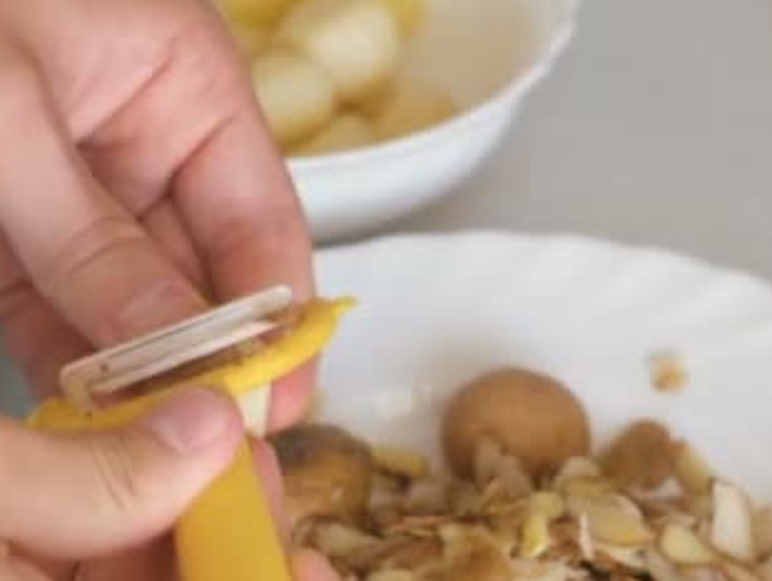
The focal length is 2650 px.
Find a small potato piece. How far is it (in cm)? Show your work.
Pixel: (516, 422)
Edges: (442, 420), (586, 422)
Apparent span = √((586 − 442)² + (422 − 420)²) = 144 px
Actual span ≈ 4.2 cm
Distance from the camera = focal length × actual span / apparent span = 2650 × 4.2 / 144 = 77.3 cm
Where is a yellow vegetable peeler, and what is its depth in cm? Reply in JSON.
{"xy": [235, 502], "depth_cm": 58.5}
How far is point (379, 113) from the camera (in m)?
0.877
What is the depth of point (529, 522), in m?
0.722
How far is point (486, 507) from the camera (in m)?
0.737
